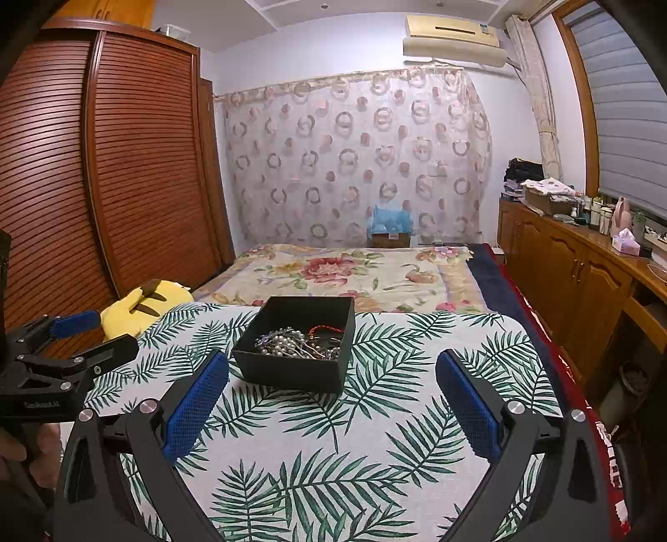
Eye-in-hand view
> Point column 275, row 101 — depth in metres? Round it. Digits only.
1.8
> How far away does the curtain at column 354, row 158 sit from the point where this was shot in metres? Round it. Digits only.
1.9
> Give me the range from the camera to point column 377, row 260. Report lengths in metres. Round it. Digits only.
1.3
